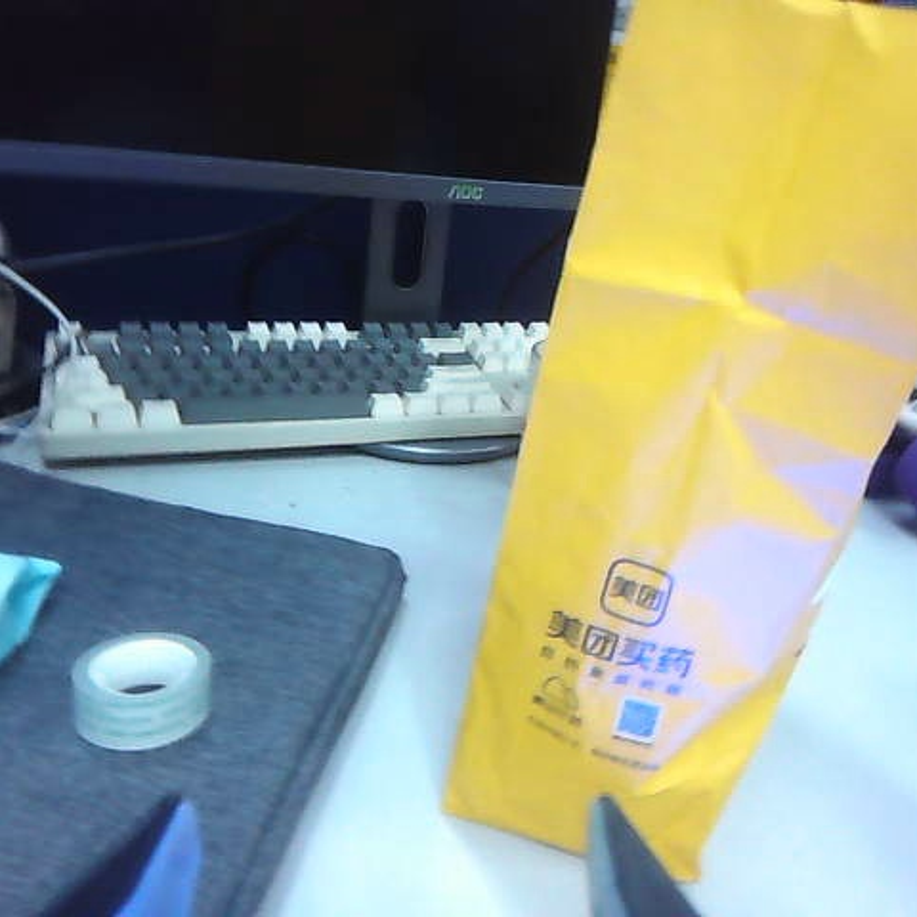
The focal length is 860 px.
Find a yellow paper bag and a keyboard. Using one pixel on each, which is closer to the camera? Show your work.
Yellow paper bag: pixel (744, 421), depth ~ 23.6 cm
Keyboard: pixel (285, 379), depth ~ 58.2 cm
Depths: 23.6 < 58.2
Answer: yellow paper bag
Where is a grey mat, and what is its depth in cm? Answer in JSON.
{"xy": [132, 765], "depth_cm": 29.6}
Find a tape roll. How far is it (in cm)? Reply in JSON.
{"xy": [142, 690], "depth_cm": 31.6}
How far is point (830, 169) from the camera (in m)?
0.213
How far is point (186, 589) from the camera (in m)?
0.390
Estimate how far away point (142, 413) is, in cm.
53.1
